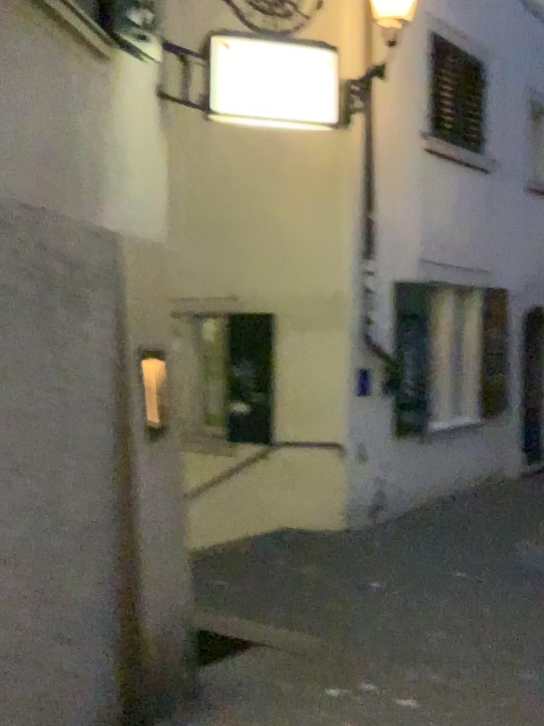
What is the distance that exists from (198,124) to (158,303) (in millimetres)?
964

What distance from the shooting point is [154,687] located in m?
4.32

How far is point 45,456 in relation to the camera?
3.28 meters

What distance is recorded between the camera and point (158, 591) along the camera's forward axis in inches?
169

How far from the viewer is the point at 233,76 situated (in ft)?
15.9

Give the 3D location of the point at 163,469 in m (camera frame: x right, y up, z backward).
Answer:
(-0.51, -0.50, -4.40)

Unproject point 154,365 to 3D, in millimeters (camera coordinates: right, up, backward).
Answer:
(-551, -8, -4383)

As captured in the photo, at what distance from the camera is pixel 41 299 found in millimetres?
3218

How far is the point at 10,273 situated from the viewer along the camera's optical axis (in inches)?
117

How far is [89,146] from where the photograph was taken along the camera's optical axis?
3584 mm

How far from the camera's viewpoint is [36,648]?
10.4 feet

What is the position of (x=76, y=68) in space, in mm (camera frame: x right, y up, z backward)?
(-731, 1100, -3488)

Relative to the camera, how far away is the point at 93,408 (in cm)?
374
